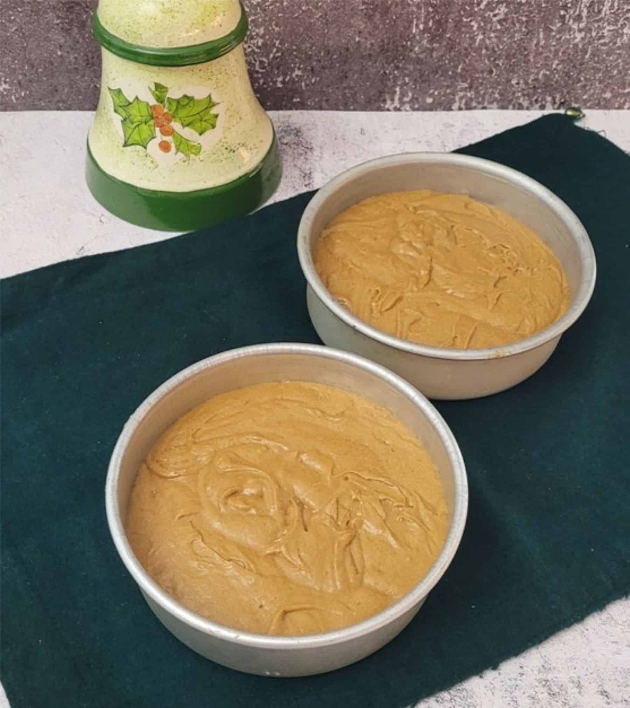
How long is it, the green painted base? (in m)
0.128 m
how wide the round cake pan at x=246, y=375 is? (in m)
0.211 m
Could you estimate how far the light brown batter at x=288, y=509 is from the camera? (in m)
0.807 m
